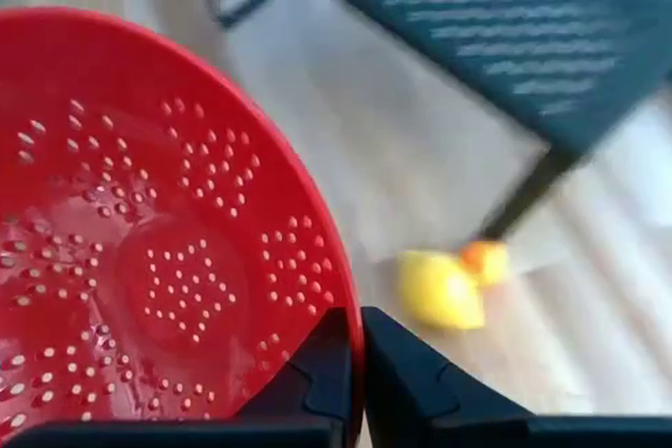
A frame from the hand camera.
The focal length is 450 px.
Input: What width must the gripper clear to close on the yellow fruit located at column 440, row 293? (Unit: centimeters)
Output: 4.9
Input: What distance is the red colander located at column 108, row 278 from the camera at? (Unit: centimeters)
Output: 14.8
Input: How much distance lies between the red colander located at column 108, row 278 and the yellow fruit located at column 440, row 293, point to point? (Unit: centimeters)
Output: 18.9
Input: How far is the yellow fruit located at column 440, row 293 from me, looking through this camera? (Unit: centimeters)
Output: 27.0
